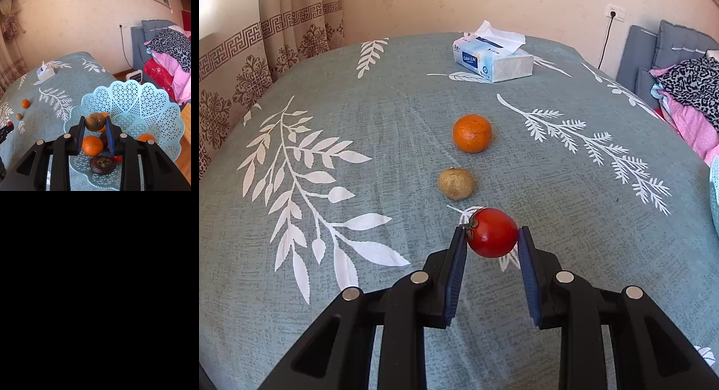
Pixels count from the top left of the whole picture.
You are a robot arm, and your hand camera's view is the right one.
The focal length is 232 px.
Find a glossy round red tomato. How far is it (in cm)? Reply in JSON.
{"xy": [493, 233], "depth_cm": 11.2}
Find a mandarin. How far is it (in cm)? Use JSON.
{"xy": [473, 133], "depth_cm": 21.7}
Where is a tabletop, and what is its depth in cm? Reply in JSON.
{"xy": [381, 151], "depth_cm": 22.3}
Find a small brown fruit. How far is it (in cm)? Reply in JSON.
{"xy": [456, 183], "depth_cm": 17.8}
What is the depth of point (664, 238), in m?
0.178
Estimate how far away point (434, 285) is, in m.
0.077
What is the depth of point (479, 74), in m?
0.361
